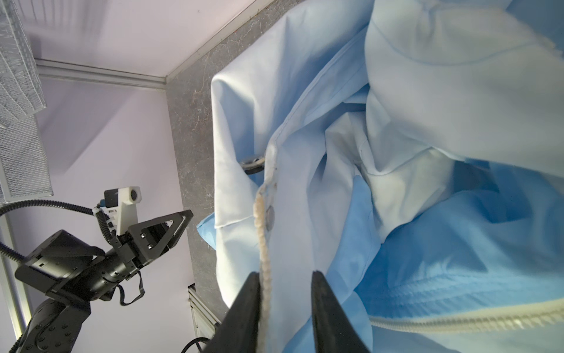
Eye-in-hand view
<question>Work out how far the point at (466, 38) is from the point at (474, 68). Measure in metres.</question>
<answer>roughly 0.013 m</answer>
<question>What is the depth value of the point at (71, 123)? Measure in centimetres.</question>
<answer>roughly 53.9 cm</answer>
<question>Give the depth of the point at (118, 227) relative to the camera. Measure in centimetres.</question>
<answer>roughly 32.4 cm</answer>
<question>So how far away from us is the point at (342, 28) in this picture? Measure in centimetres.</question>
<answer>roughly 13.7 cm</answer>
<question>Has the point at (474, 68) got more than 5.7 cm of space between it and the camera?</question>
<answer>yes</answer>
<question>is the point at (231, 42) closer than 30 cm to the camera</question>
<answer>no</answer>
